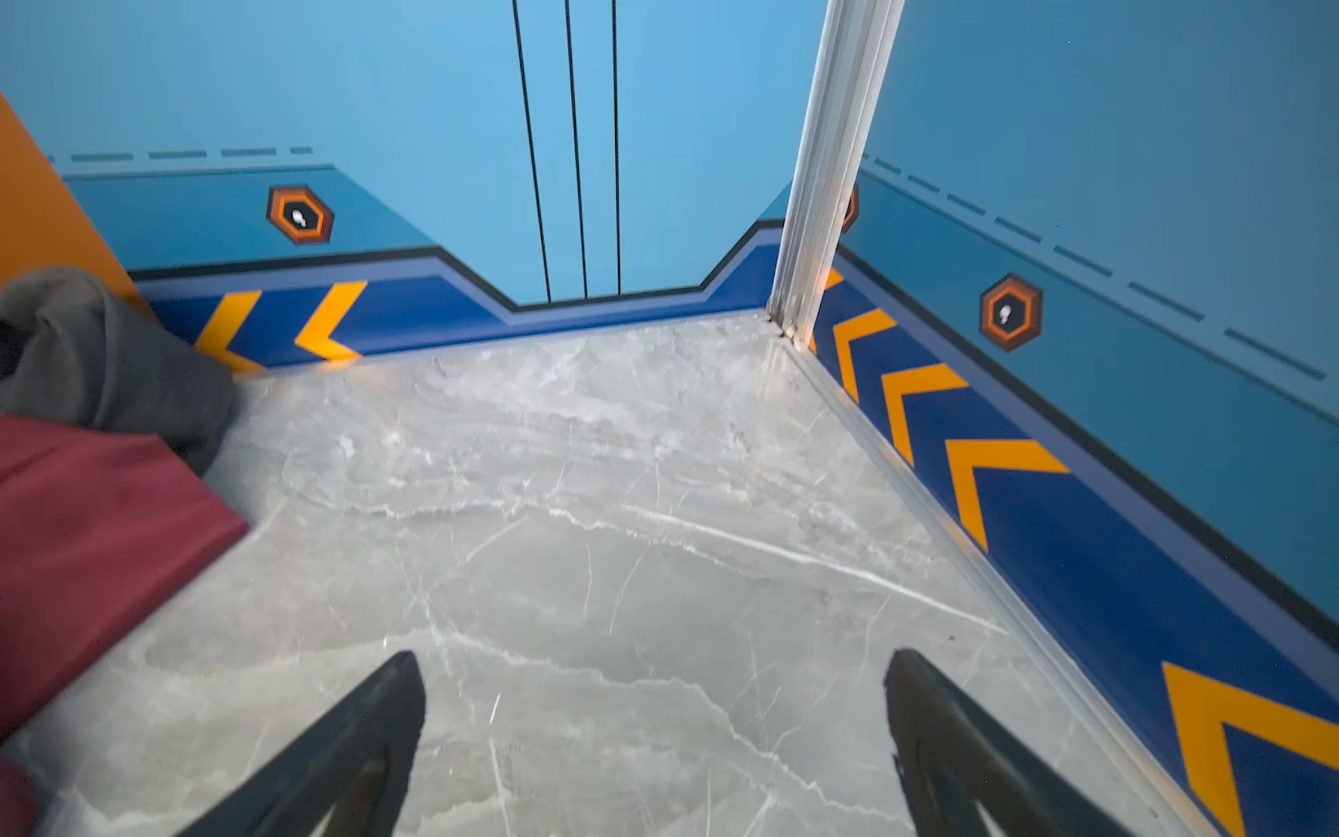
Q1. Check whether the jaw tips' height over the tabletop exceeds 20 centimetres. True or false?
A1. False.

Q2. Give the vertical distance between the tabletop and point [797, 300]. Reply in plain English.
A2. Measured up from the tabletop, point [797, 300] is at 0.0 centimetres.

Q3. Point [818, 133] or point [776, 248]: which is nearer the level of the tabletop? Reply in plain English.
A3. The one that's lower is point [776, 248].

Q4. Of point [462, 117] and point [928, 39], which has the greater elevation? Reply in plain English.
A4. Of point [462, 117] and point [928, 39], point [928, 39] is higher.

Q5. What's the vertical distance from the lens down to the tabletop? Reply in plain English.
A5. The lens's height over the tabletop is 25.5 centimetres.

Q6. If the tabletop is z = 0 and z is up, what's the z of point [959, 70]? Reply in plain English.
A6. Measured up from the tabletop, point [959, 70] is at 21.6 centimetres.

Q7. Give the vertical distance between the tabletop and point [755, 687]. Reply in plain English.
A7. Relative to the tabletop, the height of point [755, 687] is 0.0 centimetres.

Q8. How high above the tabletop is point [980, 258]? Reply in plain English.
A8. Relative to the tabletop, the height of point [980, 258] is 12.3 centimetres.

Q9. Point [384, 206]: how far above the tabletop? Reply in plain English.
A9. Relative to the tabletop, the height of point [384, 206] is 11.1 centimetres.

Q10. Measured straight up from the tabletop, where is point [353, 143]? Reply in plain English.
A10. Measured up from the tabletop, point [353, 143] is at 15.5 centimetres.

